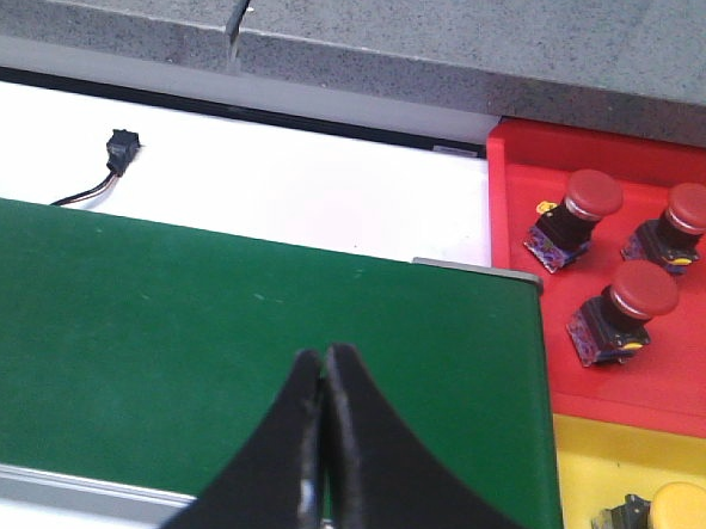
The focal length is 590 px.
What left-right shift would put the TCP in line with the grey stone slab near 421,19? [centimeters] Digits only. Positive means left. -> -7.4
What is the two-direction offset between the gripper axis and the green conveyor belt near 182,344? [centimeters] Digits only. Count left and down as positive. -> (7.7, 9.3)
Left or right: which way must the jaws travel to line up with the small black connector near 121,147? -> left
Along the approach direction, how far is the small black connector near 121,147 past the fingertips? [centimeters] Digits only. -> 36.8
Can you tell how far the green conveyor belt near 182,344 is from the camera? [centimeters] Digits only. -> 31.1
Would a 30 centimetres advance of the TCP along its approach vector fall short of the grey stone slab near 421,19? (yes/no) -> Yes
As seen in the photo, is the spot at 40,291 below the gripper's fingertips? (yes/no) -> No
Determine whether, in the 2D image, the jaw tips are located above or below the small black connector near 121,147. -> Below
